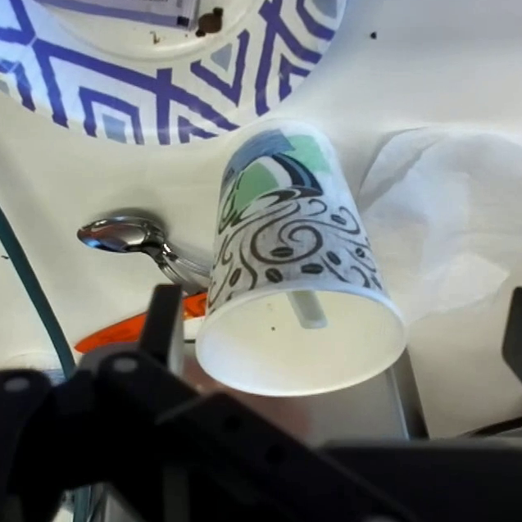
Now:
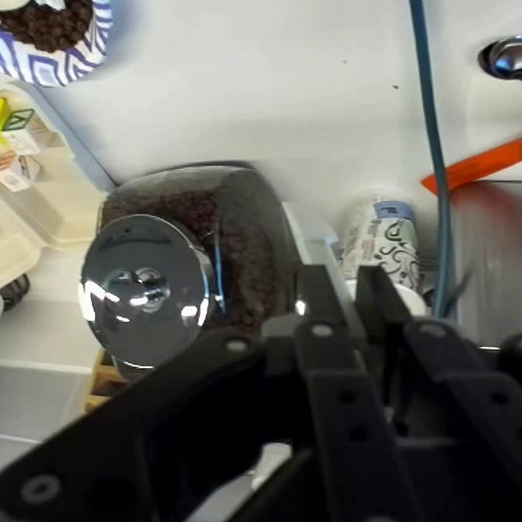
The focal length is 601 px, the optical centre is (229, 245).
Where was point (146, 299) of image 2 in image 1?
out of view
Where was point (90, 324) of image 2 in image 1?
out of view
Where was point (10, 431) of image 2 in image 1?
out of view
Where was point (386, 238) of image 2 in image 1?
hidden
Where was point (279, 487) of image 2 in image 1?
on the gripper
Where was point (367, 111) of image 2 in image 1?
out of view
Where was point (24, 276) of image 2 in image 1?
out of view
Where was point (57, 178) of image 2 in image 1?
out of view
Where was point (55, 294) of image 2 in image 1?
out of view
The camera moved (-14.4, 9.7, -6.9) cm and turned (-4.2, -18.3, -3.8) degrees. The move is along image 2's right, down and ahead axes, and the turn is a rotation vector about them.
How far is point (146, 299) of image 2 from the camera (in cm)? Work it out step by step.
In image 1: out of view, so can't triangulate
Estimated depth ≈ 50.5 cm
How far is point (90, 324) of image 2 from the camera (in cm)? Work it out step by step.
In image 1: out of view, so can't triangulate
Estimated depth ≈ 53.7 cm
